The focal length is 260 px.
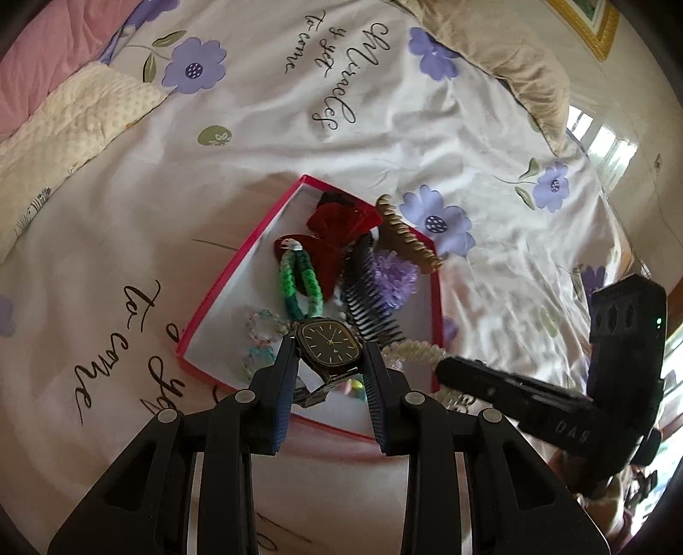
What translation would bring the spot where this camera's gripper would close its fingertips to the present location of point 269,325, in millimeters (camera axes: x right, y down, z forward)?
(-50, 2, 85)

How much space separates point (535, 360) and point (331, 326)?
0.365 metres

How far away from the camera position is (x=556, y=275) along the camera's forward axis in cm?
51.1

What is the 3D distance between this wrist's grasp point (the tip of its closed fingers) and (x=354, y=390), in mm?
96

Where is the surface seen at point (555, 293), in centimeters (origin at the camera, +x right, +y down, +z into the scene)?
(53.9, 2.6, 46.1)

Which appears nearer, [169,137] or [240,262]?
[240,262]

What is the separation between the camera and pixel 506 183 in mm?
521

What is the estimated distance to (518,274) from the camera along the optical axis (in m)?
0.425

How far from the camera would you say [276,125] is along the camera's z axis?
15.20 inches

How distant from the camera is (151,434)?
0.185 feet

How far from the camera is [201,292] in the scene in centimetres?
21.1

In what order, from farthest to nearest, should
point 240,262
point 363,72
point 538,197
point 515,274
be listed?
point 538,197
point 515,274
point 363,72
point 240,262

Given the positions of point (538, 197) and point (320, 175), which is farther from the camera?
point (538, 197)

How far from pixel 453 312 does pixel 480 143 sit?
411 millimetres

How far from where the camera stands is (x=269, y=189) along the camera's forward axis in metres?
0.329

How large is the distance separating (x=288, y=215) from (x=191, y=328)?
0.189 meters

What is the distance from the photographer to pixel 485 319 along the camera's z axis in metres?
0.325

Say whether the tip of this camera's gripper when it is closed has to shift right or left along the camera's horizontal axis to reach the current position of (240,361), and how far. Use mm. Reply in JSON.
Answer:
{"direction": "left", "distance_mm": 68}

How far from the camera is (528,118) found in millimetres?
431

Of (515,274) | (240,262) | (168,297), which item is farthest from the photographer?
(515,274)

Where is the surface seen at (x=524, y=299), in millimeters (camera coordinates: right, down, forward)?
(356, 31, 387)

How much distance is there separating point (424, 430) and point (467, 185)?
1.848 feet

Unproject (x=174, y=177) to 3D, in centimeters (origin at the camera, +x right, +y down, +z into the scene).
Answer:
(-20.4, -13.7, 28.5)

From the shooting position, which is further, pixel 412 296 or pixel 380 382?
pixel 412 296

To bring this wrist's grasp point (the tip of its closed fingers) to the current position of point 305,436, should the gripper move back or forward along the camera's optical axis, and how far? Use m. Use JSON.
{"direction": "forward", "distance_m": 0.032}

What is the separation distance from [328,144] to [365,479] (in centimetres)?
45.1

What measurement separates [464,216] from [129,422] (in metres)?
0.556
